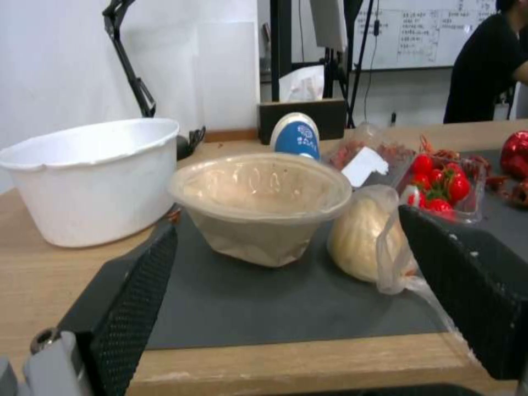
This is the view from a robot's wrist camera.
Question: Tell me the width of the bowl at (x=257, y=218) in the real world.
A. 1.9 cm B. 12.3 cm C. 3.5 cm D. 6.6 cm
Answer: B

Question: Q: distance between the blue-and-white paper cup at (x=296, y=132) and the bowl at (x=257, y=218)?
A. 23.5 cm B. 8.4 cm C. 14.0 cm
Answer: A

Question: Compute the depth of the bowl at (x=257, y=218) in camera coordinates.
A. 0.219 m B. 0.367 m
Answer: A

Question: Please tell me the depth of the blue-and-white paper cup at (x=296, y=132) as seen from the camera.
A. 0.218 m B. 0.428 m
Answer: B

